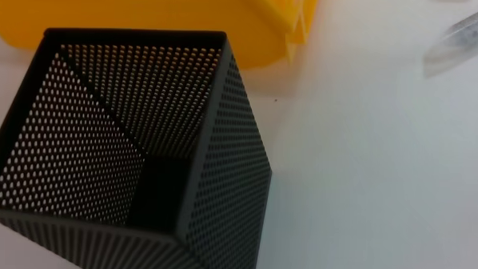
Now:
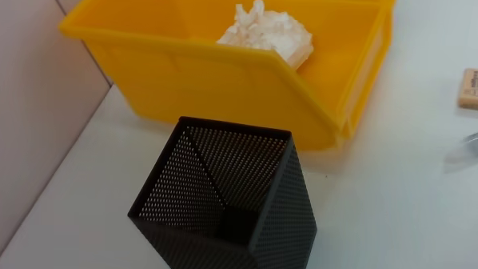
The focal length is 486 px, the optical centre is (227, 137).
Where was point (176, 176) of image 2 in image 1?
[54, 125]
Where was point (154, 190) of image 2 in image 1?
[16, 153]
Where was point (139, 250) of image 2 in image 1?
hidden
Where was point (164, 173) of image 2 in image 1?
[30, 123]
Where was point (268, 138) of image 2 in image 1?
[191, 49]
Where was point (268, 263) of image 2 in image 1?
[211, 243]
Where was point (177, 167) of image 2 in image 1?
[54, 112]
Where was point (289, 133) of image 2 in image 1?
[223, 35]
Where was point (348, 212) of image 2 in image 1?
[309, 144]
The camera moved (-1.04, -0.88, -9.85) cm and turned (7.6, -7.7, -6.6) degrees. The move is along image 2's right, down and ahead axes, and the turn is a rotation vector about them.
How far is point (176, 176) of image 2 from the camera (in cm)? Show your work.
Match in image 1: (54, 125)
Lens distortion: small
Without the rotation = (54, 125) rotated by (-7.6, 7.7, 6.6) degrees = (123, 173)
Parallax in x = 123 − 176 = -53 px
Pixels from centre = 123 − 227 = -104 px
Depth = (focal length × move right − pixels from centre × move ahead) ÷ parallax = (486 × (-1.04) − (-104) × (-9.85)) ÷ (-53) = (-505.44 − 1024.4) ÷ (-53) = -1529.84 ÷ (-53) = 28.9 cm
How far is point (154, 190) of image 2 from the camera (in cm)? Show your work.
Match in image 1: (16, 153)
Lens distortion: small
Without the rotation = (16, 153) rotated by (-7.6, 7.7, 6.6) degrees = (84, 196)
Parallax in x = 84 − 154 = -70 px
Pixels from centre = 84 − 227 = -143 px
Depth = (focal length × move right − pixels from centre × move ahead) ÷ parallax = (486 × (-1.04) − (-143) × (-9.85)) ÷ (-70) = (-505.44 − 1408.55) ÷ (-70) = -1913.99 ÷ (-70) = 27.3 cm
